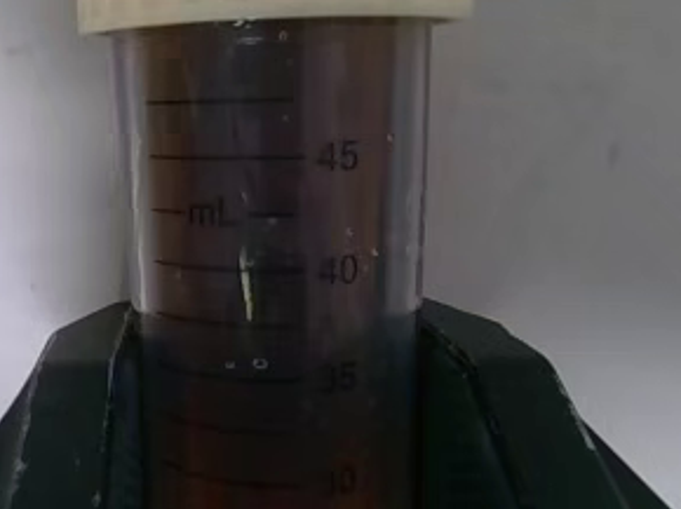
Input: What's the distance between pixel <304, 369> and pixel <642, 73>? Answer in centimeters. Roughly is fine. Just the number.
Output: 5
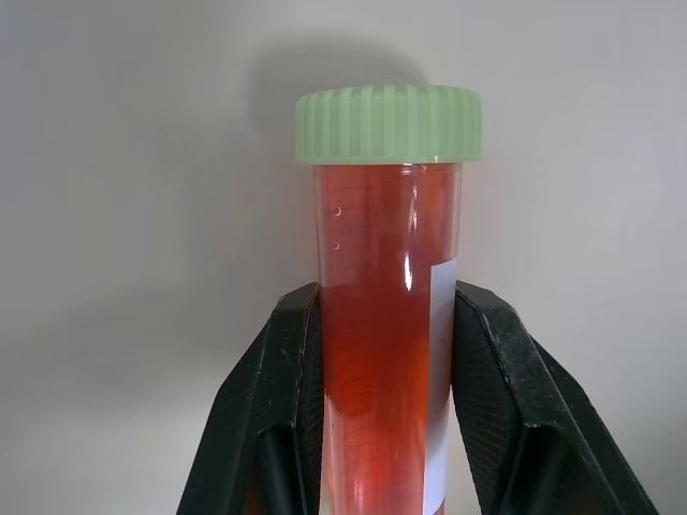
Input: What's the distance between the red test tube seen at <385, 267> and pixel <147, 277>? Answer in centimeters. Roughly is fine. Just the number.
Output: 6
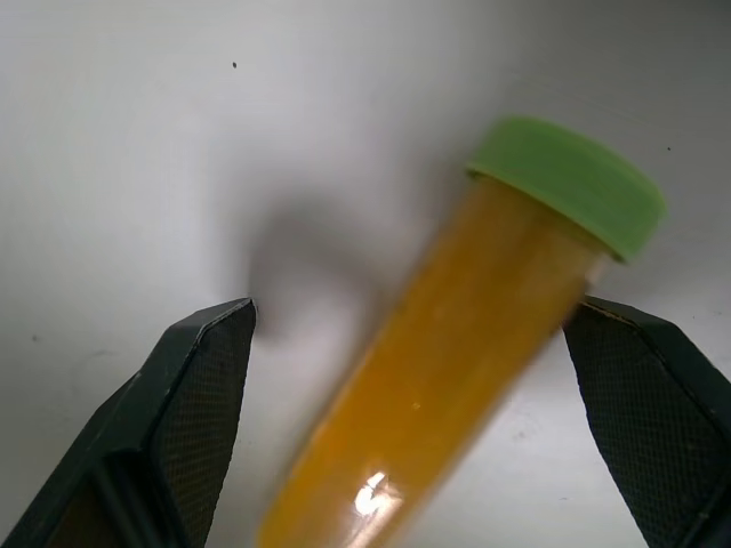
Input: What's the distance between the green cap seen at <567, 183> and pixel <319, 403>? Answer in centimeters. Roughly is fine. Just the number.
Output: 7
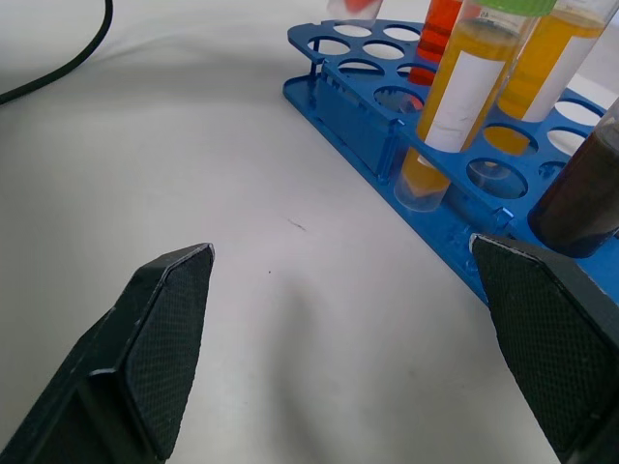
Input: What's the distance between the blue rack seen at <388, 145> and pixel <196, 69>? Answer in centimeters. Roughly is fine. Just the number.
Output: 17
